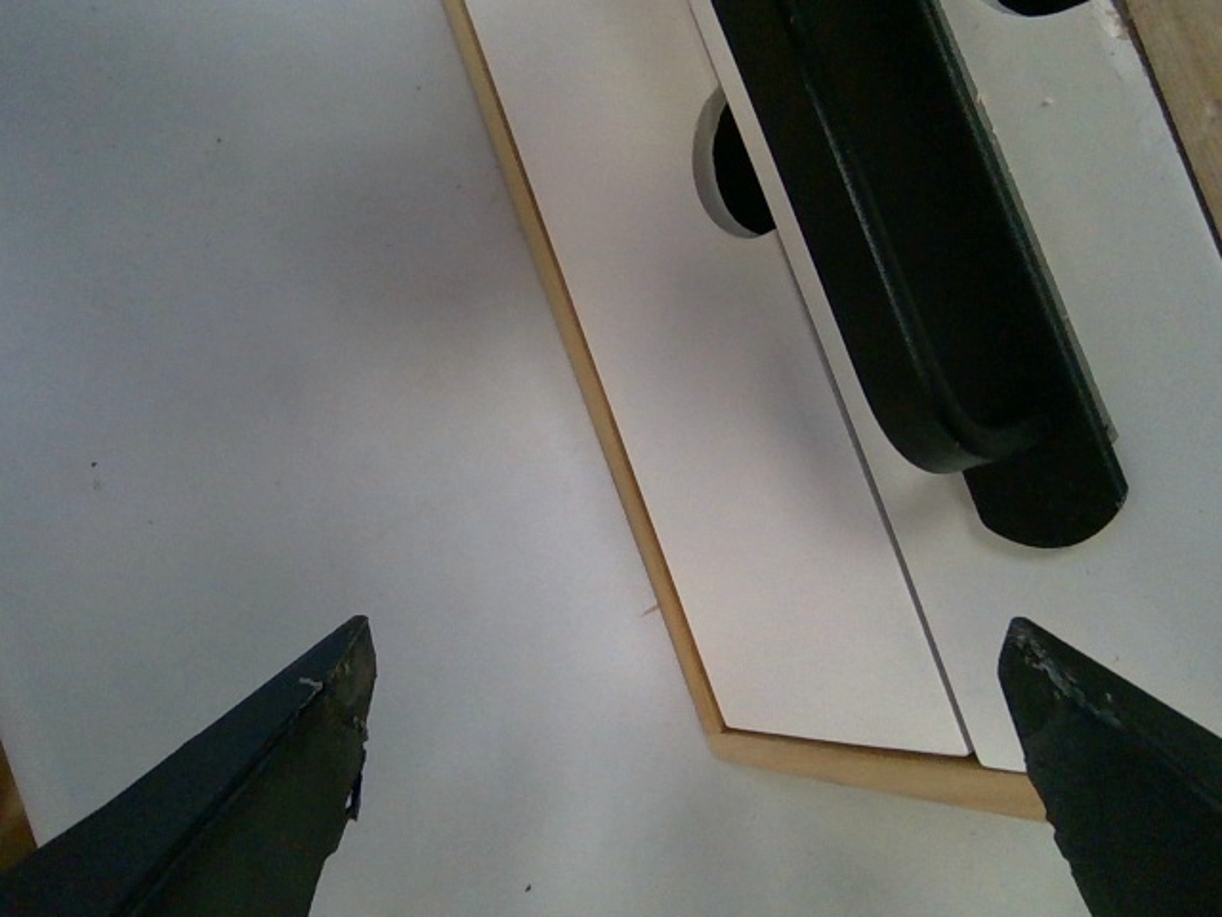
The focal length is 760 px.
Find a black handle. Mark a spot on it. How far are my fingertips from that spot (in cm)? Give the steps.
Where the fingertips would meet: pixel (671, 638), depth ≈ 10.0 cm
Black handle: pixel (936, 277), depth ≈ 14.1 cm
Ahead = object depth - fingertip depth = 14.1 - 10.0 = 4.1 cm
Right of the fingertips ≈ 5.3 cm
Down from the fingertips ≈ -5.8 cm
Distance = sqrt(ahead^2 + right^2 + down^2) = sqrt(4.1^2 + 5.3^2 + (-5.8)^2) = 8.9 cm
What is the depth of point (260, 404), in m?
0.23
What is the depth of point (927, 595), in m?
0.18
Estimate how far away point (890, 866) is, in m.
0.31
